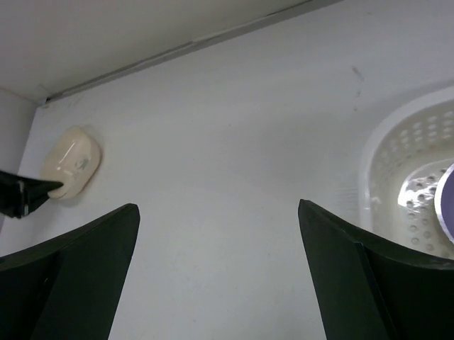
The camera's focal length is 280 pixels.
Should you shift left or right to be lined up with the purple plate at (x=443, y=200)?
right

